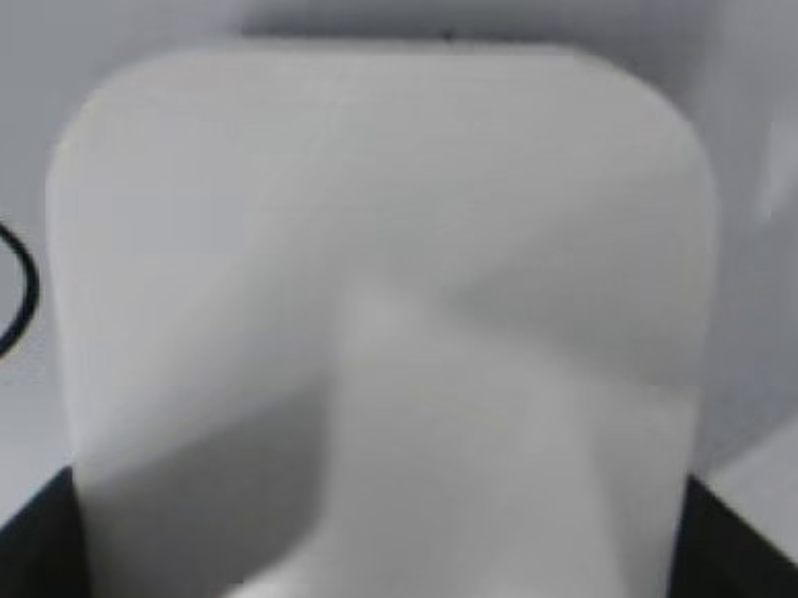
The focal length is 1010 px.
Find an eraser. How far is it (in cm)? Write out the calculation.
Location: (386, 394)
Opposite edges: (71, 444), (691, 444)
Apparent size = 691 − 71 = 620 px
Actual size ≈ 6.1 cm
Depth = focal length × actual size / apparent size = 1010 × 6.1 / 620 = 9.9 cm
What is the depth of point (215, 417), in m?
0.099
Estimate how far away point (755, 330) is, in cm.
12.9
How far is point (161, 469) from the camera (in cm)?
10.1
